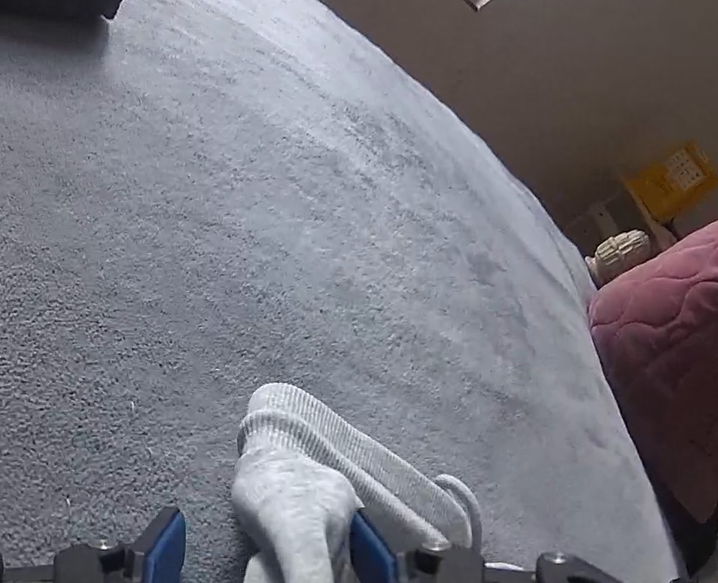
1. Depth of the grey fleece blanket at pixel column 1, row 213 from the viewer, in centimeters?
Approx. 17.3 centimeters.
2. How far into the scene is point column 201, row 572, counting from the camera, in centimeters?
Approx. 15.5 centimeters.
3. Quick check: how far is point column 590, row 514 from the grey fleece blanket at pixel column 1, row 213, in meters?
Approx. 0.456 meters.
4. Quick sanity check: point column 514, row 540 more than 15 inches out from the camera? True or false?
False.
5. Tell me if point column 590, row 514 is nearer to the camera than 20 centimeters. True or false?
False.
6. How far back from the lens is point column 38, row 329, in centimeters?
Approx. 16.0 centimeters.
